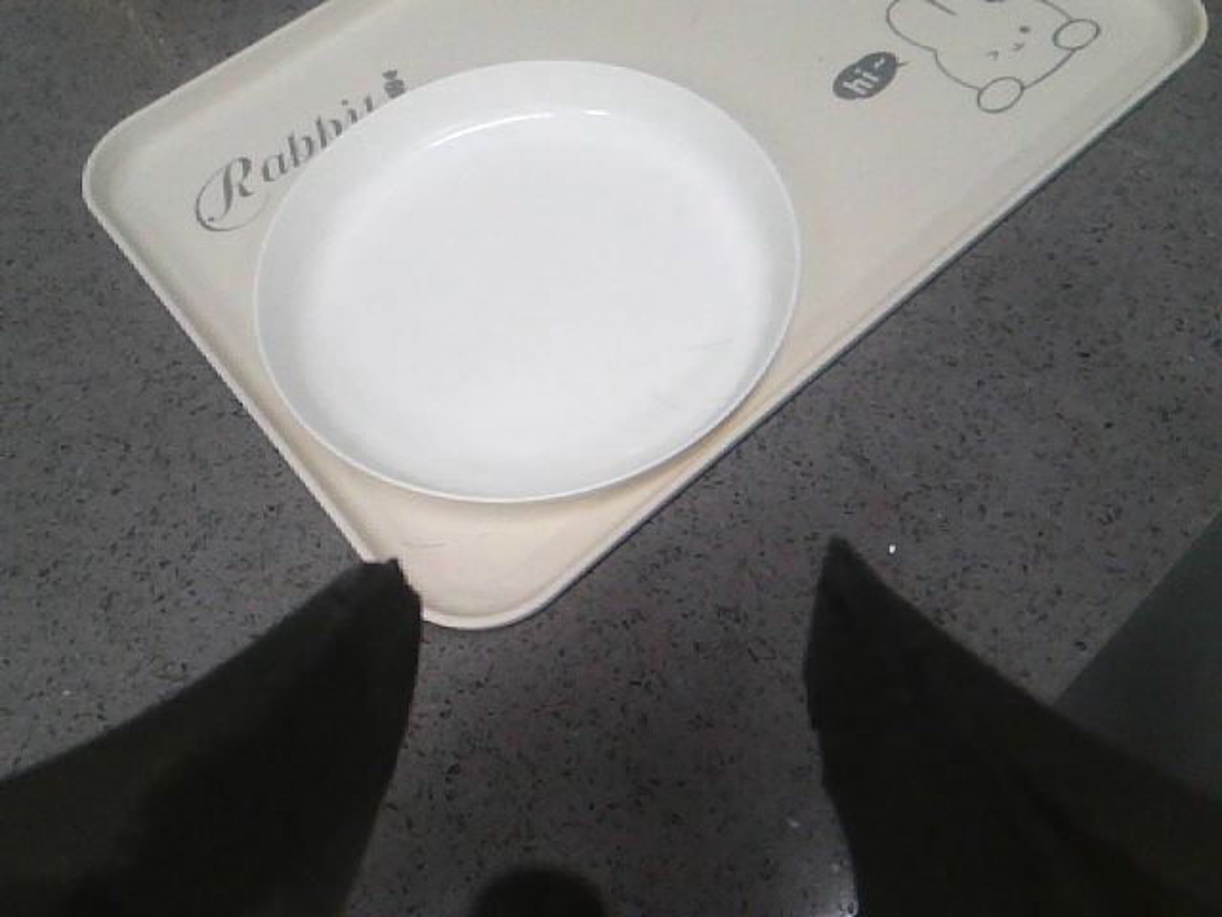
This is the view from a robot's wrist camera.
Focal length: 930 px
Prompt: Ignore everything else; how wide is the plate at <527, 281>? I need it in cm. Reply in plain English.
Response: 18.3 cm

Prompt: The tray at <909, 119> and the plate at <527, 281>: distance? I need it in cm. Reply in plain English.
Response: Somewhere around 16.0 cm.

